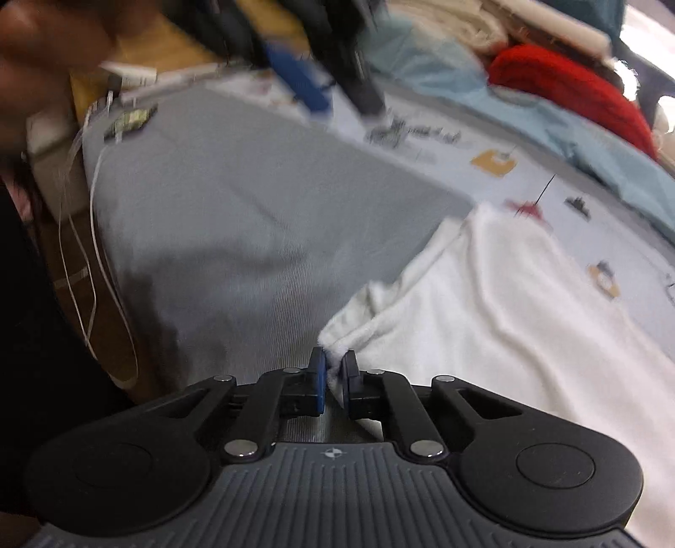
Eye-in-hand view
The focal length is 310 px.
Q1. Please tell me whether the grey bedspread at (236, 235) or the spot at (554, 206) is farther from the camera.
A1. My answer is the spot at (554, 206).

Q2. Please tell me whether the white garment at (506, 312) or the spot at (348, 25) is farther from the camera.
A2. My answer is the white garment at (506, 312).

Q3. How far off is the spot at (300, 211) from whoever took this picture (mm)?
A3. Maybe 295 millimetres.

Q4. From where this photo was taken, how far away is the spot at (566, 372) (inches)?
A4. Somewhere near 6.8 inches.

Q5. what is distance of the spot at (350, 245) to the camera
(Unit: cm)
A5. Maybe 26.9 centimetres.

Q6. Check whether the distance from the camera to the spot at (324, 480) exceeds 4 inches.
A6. no

